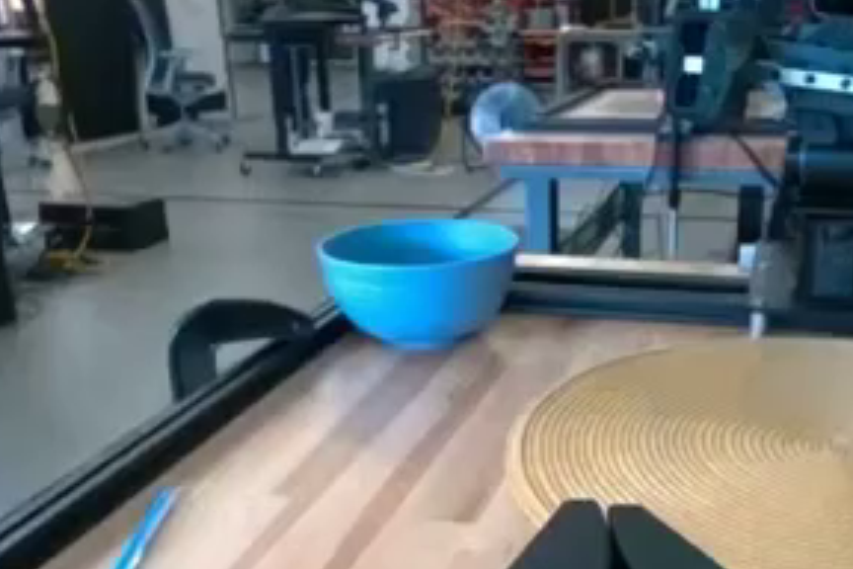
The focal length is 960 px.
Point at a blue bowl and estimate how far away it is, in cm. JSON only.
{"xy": [416, 274], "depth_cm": 67.0}
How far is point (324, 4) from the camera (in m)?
4.810
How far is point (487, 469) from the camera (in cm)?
52.3
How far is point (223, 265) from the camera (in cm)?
423.1
